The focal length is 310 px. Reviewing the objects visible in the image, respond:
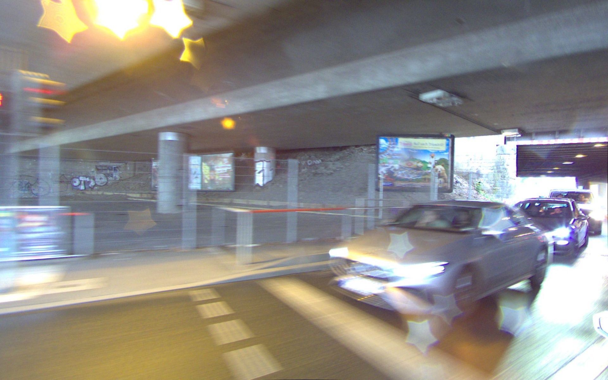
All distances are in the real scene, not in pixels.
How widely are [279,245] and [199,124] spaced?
9.48m

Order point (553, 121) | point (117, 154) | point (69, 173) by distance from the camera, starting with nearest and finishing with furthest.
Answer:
1. point (553, 121)
2. point (117, 154)
3. point (69, 173)

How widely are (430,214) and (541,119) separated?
10.8 m

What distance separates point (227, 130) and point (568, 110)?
48.3 ft

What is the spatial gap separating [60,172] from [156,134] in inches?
1033

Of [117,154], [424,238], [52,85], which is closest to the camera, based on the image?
[424,238]

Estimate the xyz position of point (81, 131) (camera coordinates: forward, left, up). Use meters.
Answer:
(20.56, 14.85, 3.84)

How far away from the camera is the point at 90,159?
122ft

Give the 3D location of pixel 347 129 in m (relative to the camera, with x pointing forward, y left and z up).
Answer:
(15.73, -2.08, 3.03)

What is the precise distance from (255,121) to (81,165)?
1300 inches

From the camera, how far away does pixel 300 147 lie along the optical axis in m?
23.4

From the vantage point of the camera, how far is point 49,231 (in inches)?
225

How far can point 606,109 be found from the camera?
11.3m

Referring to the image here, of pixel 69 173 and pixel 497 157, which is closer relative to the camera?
pixel 497 157

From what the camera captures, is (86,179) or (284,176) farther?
(86,179)

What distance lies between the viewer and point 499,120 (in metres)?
13.2

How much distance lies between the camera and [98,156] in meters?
34.7

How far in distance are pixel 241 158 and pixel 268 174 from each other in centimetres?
848

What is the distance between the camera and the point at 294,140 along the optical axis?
19805 mm

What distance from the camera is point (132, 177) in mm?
37088

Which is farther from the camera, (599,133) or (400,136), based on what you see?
(599,133)

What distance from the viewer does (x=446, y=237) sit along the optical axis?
409cm

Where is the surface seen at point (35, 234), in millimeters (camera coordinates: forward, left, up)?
(5655, 4908, -742)
